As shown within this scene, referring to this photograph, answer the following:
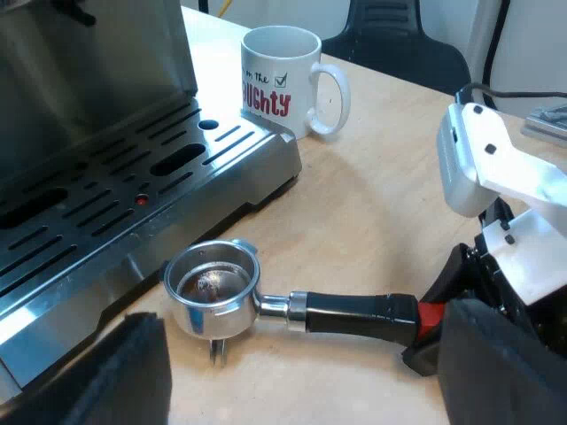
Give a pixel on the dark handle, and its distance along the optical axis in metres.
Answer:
[350,312], 0.341 metres

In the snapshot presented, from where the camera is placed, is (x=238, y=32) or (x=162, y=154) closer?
(x=162, y=154)

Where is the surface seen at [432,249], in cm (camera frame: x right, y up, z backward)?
(12.1, -2.0, -45.8)

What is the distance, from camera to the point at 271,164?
18.50 inches

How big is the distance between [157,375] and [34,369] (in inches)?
10.28

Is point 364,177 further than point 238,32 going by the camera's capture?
No

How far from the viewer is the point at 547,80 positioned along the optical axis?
1333 millimetres

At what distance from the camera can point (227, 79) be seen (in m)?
0.675

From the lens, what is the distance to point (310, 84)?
541 millimetres

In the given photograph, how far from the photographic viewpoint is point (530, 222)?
29.3 cm

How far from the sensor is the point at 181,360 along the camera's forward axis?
0.365 metres

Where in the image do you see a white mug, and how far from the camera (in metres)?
(283,80), 0.525 metres

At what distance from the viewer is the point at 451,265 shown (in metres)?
0.345

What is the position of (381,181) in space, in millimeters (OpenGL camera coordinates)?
(89, 44, -529)

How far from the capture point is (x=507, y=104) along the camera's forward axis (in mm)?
1432

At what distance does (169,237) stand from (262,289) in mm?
81

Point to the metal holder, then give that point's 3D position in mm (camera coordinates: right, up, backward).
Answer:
[213,288], at (-51, -41, -350)

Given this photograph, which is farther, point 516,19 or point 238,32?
point 516,19

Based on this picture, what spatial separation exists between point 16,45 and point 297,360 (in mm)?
291

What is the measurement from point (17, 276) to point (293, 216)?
22.9 cm
